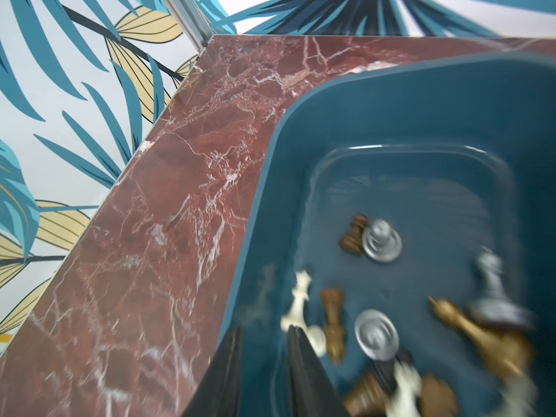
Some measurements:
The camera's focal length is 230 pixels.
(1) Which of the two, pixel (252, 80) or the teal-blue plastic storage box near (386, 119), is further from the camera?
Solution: pixel (252, 80)
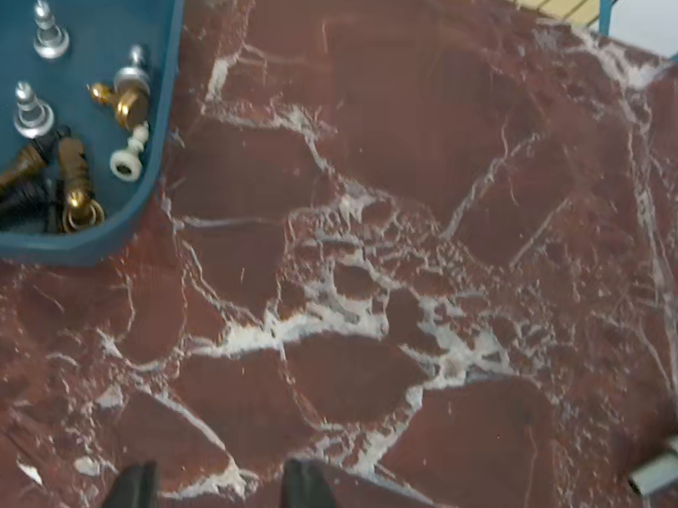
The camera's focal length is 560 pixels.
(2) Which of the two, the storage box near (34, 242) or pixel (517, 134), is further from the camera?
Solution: pixel (517, 134)
